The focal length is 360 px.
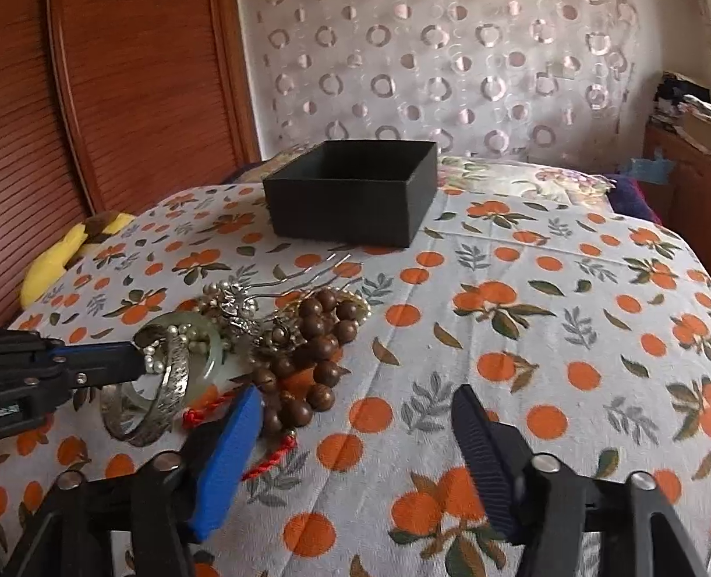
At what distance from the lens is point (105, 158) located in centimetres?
76.8

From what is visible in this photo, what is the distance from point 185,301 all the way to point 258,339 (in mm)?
101

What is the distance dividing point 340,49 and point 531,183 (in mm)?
1465

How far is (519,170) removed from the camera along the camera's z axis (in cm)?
117.4

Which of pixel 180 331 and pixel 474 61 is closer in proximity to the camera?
pixel 180 331

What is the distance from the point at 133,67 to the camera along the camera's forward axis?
769 millimetres

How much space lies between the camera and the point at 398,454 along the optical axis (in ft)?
0.48

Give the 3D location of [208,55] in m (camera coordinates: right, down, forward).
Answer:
(-0.548, -0.877, 1.051)

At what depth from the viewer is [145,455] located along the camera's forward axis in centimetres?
15.1

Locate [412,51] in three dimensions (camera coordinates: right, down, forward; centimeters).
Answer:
(32.2, -135.4, 170.2)

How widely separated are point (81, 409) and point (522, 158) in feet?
7.33

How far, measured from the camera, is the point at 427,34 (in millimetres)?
1614

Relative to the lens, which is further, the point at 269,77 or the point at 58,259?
the point at 269,77

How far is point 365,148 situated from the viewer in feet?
1.20

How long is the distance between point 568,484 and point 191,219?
0.43 m

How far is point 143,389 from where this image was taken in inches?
7.41

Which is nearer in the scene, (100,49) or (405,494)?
(405,494)

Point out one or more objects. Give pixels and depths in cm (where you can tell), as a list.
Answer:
- open black box [353, 206]: 27.4 cm
- silver bangle [166, 375]
- yellow plush cushion [62, 259]: 47.5 cm
- wooden wardrobe [67, 84]
